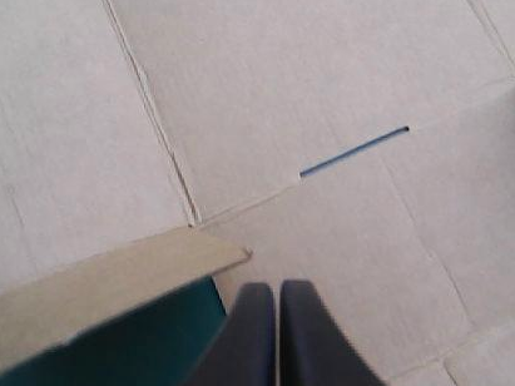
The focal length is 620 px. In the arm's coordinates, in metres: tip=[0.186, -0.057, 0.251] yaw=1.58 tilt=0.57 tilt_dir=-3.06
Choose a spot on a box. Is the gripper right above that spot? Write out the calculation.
Box: pixel (313, 58)
Spot straight below the gripper: (294, 305)
Gap right in the image ~ 0.014 m
Gap up in the image ~ 0.124 m
Image right, in the arm's axes = (cos(yaw), sin(yaw)) = (cos(1.58), sin(1.58)) = (-0.009, 1.000)
Image up, in the arm's axes = (-sin(yaw), cos(yaw)) = (-1.000, -0.009)
Move = gap right * image right + gap up * image up = 0.014 * (-0.009, 1.000) + 0.124 * (-1.000, -0.009) = (-0.124, 0.013) m
New position = tip + move = (0.186, -0.057) + (-0.124, 0.013) = (0.062, -0.044) m
Distance to move = sqrt((-0.124)**2 + 0.013**2) = 0.125 m
Lined up (within 0.02 m)? 0.125 >= 0.02, so no
